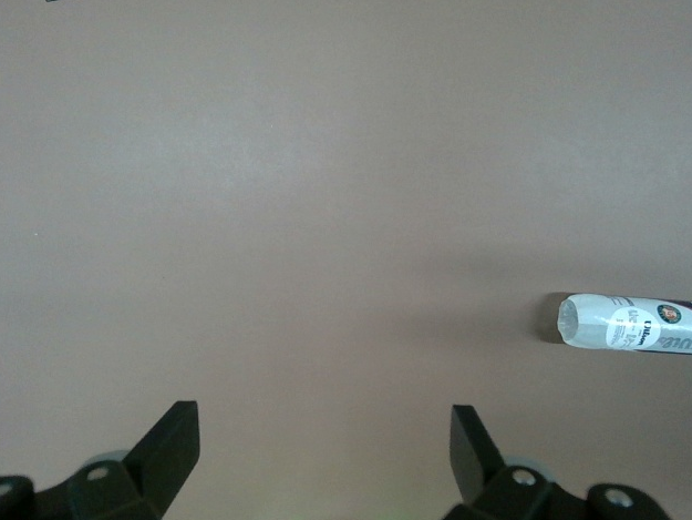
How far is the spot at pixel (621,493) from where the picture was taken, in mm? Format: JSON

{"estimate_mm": 93}

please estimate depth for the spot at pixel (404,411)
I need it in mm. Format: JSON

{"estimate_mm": 651}

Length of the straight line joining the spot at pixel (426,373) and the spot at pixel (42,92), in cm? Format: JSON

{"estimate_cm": 68.2}

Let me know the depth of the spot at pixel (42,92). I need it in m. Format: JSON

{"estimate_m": 0.608}

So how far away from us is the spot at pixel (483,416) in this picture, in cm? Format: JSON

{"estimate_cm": 64.7}

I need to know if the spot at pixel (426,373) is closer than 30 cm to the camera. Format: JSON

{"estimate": false}

